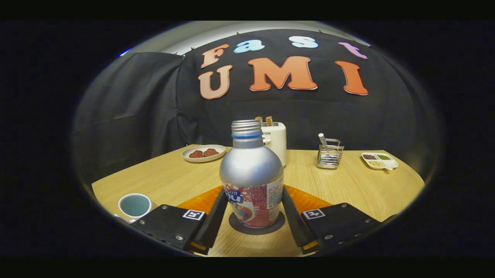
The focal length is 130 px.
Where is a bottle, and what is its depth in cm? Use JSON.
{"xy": [251, 168], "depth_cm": 10.0}
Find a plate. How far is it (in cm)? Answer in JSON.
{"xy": [219, 148], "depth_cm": 61.5}
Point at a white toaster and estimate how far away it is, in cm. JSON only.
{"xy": [273, 131], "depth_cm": 37.7}
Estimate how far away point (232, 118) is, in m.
0.760
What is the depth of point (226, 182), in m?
0.109
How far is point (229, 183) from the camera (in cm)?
10.6
